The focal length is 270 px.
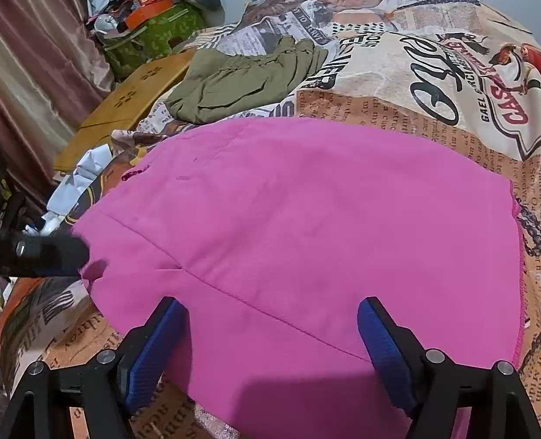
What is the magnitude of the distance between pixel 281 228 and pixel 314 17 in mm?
607

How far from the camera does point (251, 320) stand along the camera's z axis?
0.351 feet

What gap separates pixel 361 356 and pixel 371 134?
0.534ft

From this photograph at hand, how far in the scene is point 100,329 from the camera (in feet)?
0.385

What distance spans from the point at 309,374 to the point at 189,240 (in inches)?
3.42

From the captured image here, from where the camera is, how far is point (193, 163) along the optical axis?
0.608 ft

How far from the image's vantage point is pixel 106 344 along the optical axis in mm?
110

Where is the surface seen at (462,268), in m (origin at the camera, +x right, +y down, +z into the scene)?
(0.103, 0.025, 0.116)

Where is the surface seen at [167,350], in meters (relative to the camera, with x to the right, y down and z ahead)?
(-0.038, 0.048, 0.085)

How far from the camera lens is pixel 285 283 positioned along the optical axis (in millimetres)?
118

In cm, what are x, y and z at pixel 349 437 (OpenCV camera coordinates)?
(3.0, 8.0, 7.2)

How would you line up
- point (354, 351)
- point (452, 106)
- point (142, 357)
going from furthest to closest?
point (452, 106) > point (354, 351) > point (142, 357)

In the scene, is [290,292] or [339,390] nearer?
[339,390]

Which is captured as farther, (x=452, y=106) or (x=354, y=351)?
(x=452, y=106)

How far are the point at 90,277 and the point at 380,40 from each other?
0.436 m

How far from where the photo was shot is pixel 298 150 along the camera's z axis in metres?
0.179

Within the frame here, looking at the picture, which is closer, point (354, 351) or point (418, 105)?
point (354, 351)

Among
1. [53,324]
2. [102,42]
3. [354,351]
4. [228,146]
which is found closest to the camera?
[354,351]

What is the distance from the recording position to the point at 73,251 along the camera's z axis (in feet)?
0.357

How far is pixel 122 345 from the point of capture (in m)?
0.072

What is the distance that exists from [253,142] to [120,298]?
13.6cm

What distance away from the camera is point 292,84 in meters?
0.313

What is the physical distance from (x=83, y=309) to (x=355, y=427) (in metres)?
0.160
